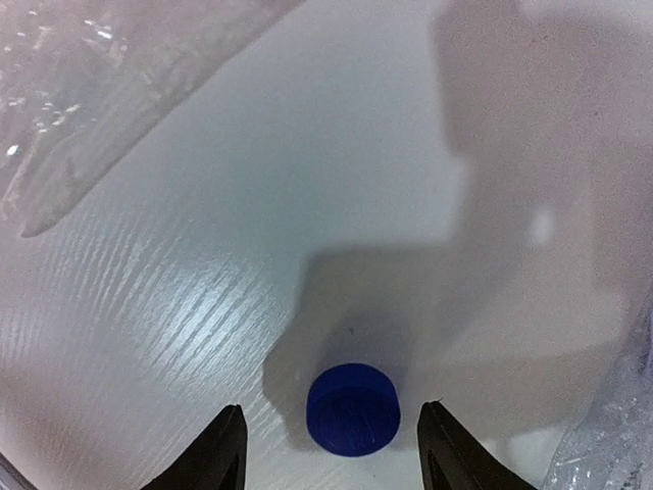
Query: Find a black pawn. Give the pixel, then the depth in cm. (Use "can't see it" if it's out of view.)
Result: can't see it
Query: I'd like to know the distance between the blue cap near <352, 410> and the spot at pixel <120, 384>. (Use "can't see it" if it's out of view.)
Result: 8.9 cm
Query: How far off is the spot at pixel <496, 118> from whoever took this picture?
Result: 9.5 cm
